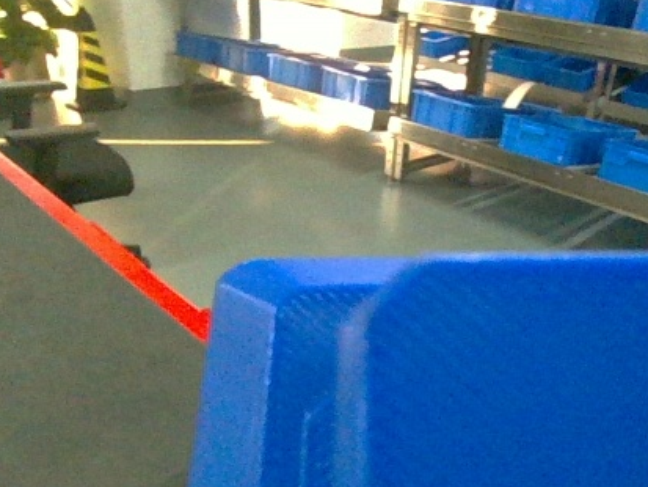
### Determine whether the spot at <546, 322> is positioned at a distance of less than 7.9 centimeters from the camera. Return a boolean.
true

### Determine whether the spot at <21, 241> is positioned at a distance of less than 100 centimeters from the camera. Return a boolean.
true

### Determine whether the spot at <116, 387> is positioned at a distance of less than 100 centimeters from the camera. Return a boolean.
true

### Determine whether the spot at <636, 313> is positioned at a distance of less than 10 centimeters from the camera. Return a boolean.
true

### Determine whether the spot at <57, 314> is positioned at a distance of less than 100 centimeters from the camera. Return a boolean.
true

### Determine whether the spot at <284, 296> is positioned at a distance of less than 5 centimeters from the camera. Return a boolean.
false

